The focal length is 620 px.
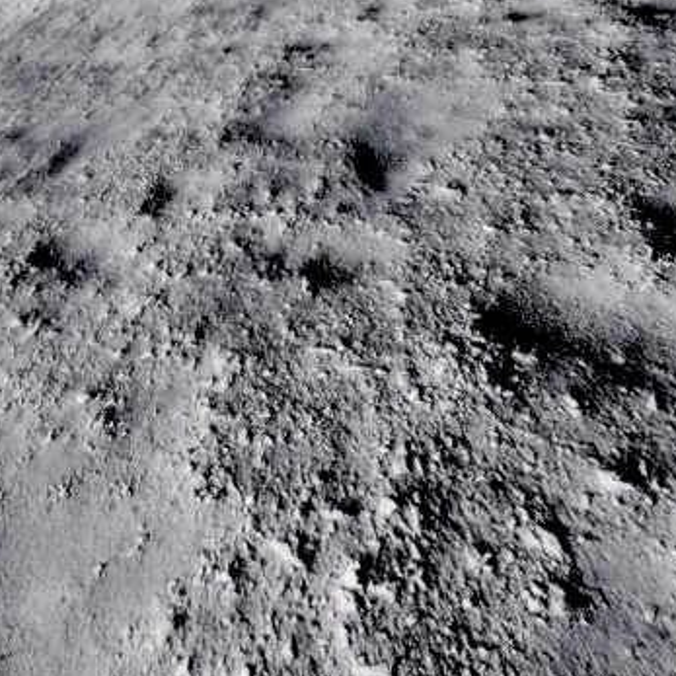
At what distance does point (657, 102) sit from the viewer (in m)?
4.13

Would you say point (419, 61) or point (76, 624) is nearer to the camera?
point (76, 624)

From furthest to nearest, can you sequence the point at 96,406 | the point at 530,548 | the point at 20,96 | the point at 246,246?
the point at 20,96 > the point at 246,246 > the point at 96,406 > the point at 530,548

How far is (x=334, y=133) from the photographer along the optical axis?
209 inches

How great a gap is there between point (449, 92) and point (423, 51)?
1200 mm

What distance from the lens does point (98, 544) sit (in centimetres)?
301

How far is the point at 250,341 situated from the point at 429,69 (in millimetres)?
3627

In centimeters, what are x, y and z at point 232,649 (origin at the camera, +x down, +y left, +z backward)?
(111, 38, -247)

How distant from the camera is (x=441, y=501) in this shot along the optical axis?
2591 millimetres

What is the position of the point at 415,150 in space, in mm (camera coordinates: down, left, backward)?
(-1468, -610, -4663)

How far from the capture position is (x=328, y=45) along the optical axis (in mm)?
7152

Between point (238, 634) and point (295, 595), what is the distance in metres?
0.24

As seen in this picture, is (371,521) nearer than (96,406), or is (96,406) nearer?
(371,521)

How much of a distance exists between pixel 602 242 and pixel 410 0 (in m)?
5.56

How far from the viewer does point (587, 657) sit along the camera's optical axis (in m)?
2.07

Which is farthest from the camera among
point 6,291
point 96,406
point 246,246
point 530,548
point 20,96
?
point 20,96

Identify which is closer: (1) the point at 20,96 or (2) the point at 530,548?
(2) the point at 530,548

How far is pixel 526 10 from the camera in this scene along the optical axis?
607cm

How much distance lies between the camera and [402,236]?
3924mm

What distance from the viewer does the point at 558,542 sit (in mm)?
2335

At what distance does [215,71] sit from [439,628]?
24.0 feet

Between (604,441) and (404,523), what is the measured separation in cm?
86

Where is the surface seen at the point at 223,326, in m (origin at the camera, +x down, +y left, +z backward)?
(-0.10, 0.69, -3.85)
